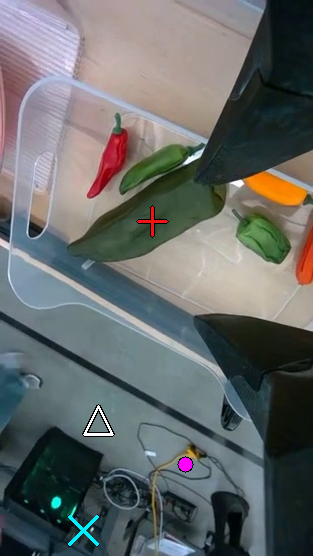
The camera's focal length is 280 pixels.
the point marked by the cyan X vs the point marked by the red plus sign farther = point marked by the cyan X
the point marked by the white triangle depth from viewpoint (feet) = 6.4
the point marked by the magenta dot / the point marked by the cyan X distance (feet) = 3.0
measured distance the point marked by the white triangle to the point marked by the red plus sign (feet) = 6.9
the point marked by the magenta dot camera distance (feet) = 6.3
